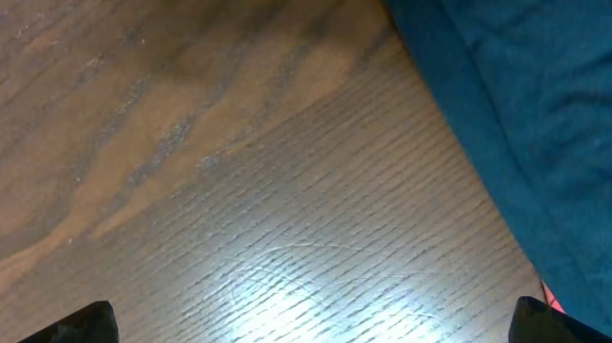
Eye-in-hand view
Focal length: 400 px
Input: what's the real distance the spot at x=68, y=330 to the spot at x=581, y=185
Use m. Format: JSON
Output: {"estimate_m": 0.188}
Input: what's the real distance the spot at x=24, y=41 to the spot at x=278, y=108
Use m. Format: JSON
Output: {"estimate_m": 0.114}
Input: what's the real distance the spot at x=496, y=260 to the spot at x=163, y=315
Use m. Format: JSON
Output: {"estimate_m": 0.164}
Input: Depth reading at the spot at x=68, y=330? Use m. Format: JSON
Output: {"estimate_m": 0.078}
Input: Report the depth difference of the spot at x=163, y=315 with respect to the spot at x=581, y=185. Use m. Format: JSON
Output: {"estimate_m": 0.029}
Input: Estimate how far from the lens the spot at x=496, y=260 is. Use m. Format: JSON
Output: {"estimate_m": 0.187}
